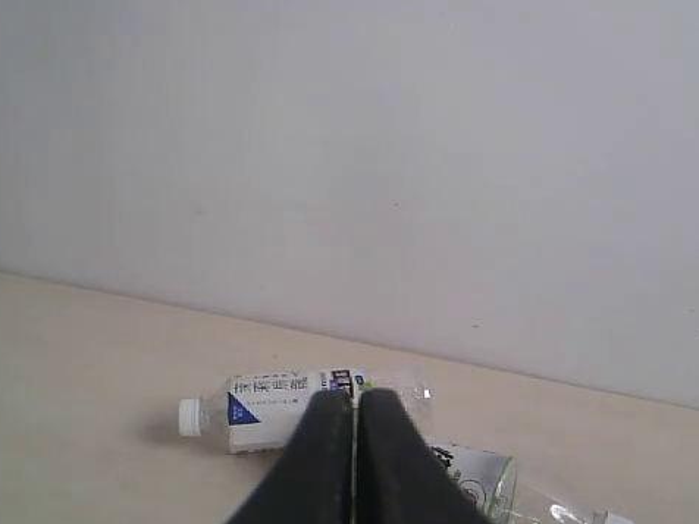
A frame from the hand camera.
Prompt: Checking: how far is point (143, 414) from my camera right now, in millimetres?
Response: 663 mm

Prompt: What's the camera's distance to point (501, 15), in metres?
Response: 0.640 m

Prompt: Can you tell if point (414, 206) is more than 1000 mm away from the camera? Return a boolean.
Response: false

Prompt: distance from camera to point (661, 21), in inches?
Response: 23.6 in

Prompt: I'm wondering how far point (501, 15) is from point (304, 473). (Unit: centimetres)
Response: 61.9 cm

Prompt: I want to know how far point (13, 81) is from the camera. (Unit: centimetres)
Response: 84.6 cm

